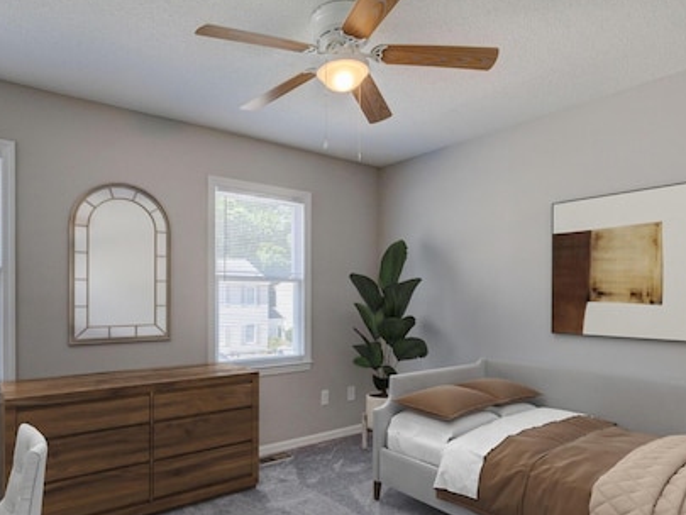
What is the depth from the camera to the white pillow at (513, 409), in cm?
323.4
